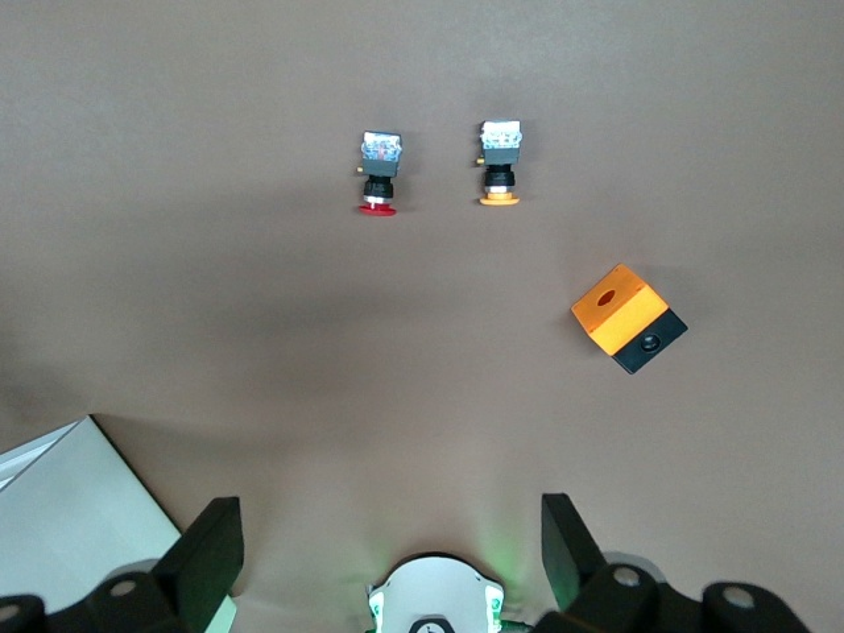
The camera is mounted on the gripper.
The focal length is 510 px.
The left/right gap between the gripper fingers and the orange box at pixel column 627, row 318 measures 205 millimetres to the right.
For the fingertips to be even with the orange box at pixel column 627, row 318, the arm must advance 320 millimetres.
